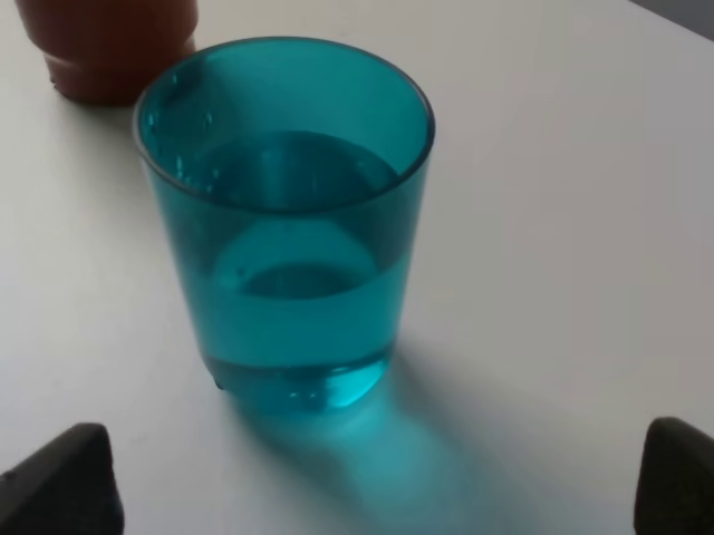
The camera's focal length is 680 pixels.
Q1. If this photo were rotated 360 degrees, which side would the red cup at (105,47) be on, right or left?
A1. left

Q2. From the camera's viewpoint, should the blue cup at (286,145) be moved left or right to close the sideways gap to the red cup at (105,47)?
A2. left

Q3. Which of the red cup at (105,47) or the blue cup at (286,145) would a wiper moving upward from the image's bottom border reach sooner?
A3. the blue cup

